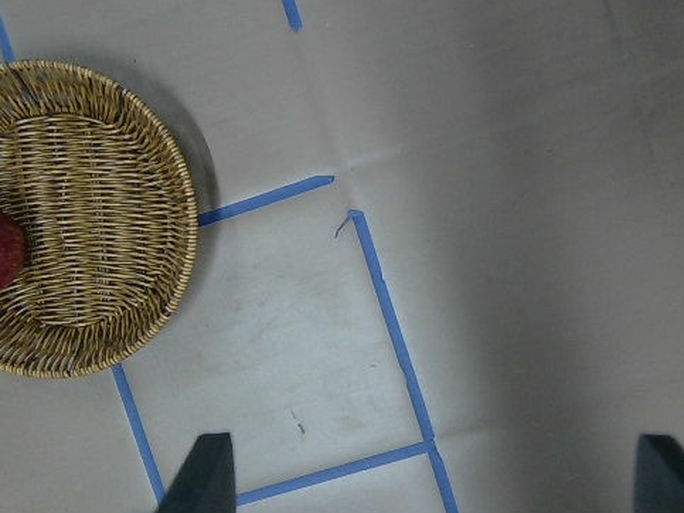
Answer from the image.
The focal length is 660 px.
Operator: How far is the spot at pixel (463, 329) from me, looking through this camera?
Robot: 21.1 inches
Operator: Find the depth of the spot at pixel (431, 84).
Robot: 20.2 inches
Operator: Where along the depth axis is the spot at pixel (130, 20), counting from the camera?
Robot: 21.0 inches
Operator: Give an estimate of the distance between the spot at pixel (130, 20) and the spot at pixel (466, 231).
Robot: 12.5 inches
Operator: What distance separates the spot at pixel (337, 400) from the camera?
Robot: 21.9 inches
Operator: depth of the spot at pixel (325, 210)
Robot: 21.2 inches
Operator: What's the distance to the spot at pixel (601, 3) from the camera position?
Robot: 19.2 inches
